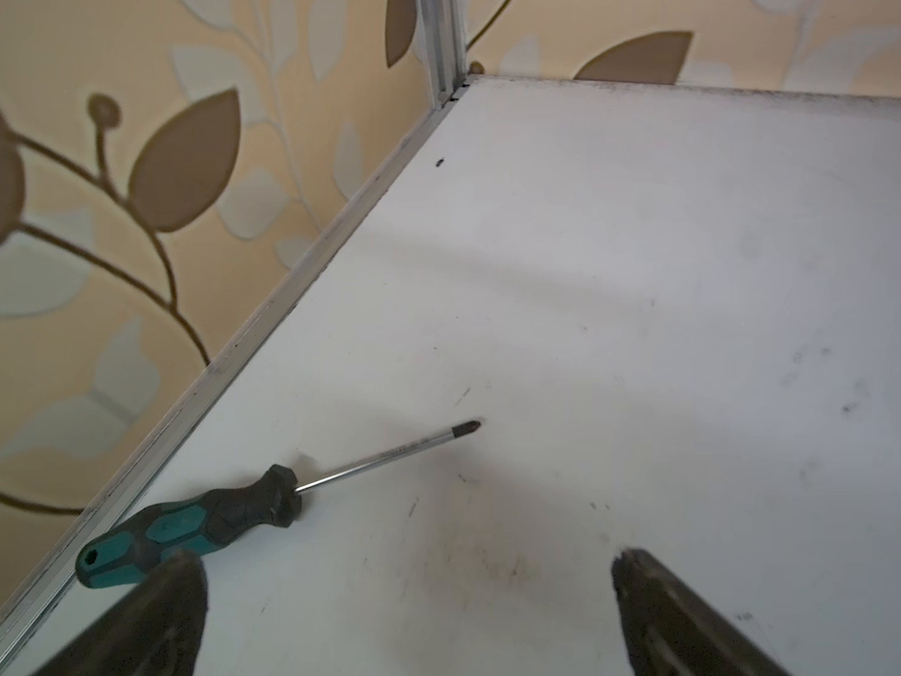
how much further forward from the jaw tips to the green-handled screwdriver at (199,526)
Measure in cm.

Depth-wise, along the approach, the green-handled screwdriver at (199,526) lies in front of the fingers by 8.0 cm.

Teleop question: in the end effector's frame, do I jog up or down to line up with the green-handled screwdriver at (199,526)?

To aim directly at the green-handled screwdriver at (199,526), the end effector must shift, in its own frame, down.

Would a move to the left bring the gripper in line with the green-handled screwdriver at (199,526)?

Yep.

